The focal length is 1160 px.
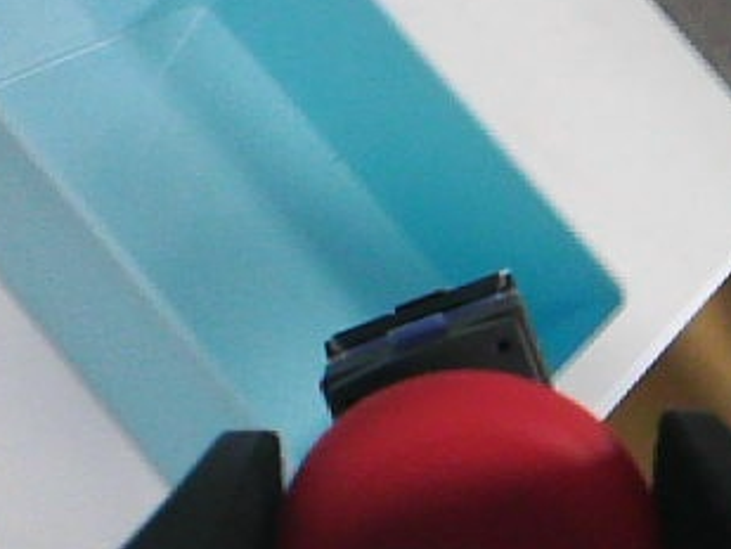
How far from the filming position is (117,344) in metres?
0.534

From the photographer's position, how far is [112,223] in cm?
62.0

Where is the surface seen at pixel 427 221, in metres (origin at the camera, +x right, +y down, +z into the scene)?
(0.037, -0.032, 0.701)

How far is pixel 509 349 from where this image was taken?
0.510ft

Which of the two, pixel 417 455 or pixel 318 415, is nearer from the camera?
pixel 417 455

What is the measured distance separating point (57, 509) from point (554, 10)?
573mm

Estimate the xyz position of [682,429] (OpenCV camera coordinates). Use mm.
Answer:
(30, 15, 109)

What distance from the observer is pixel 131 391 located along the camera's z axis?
54.5cm

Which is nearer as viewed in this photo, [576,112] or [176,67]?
[176,67]

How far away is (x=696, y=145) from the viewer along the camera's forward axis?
93.1cm

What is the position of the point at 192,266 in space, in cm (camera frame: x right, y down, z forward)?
(-9.1, -0.5, 63.1)

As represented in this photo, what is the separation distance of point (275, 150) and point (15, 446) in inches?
9.26

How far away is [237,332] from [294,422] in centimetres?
5.6

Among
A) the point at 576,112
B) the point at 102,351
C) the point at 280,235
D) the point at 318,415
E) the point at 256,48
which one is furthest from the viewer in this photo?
the point at 576,112

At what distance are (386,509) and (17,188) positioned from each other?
44.5 cm

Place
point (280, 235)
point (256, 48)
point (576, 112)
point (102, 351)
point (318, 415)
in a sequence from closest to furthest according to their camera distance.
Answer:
1. point (102, 351)
2. point (318, 415)
3. point (280, 235)
4. point (256, 48)
5. point (576, 112)

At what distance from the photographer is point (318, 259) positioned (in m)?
0.675

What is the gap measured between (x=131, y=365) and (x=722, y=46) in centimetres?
71.5

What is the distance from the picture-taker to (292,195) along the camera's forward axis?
688mm

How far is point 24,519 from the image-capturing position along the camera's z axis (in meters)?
0.534

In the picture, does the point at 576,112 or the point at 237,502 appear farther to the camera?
the point at 576,112

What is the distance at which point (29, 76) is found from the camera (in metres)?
0.634

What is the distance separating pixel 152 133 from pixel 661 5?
55.5cm
